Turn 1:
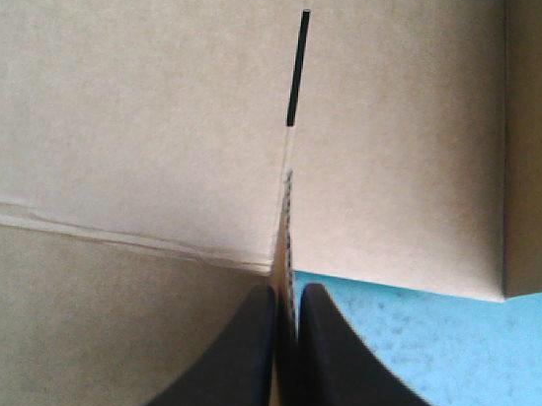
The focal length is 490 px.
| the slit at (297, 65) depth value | 23.3 cm |
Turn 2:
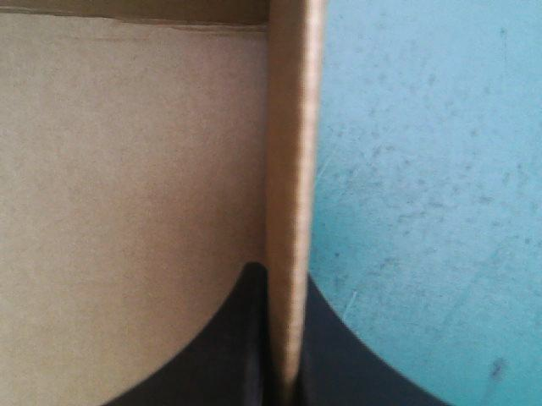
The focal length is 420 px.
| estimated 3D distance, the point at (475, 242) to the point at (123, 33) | 17.0 cm |
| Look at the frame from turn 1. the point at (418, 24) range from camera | 26.2 cm |
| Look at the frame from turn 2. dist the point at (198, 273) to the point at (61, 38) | 11.0 cm |
